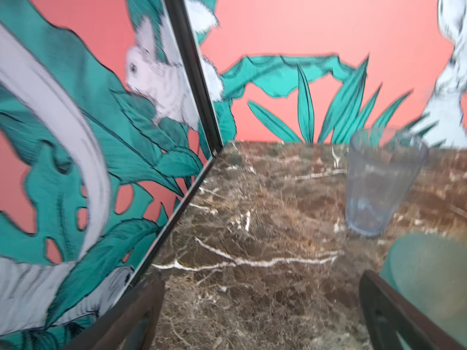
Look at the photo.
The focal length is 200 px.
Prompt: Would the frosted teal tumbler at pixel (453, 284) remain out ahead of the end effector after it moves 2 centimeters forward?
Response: Yes.

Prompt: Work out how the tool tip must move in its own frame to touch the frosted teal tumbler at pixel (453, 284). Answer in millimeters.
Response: 145 to the right, 51 down, 32 forward

